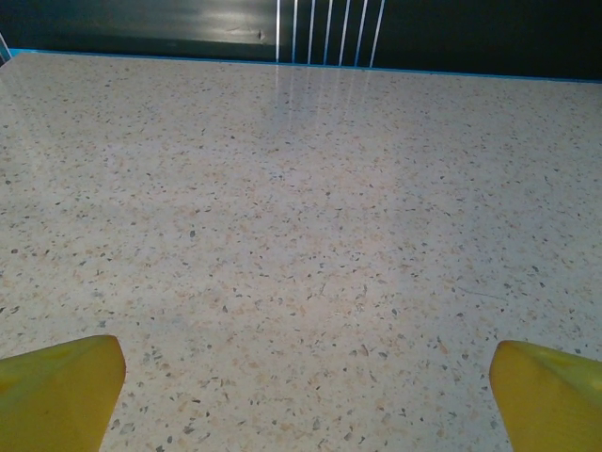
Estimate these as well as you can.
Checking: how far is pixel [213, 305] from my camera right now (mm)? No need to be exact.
193 mm.
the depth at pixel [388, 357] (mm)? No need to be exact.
180 mm.
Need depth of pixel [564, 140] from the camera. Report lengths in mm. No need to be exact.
330 mm.
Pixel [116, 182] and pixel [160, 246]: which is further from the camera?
Pixel [116, 182].
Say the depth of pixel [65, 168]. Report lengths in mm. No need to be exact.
261 mm.
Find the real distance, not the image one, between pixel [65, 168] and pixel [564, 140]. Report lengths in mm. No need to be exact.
417 mm.
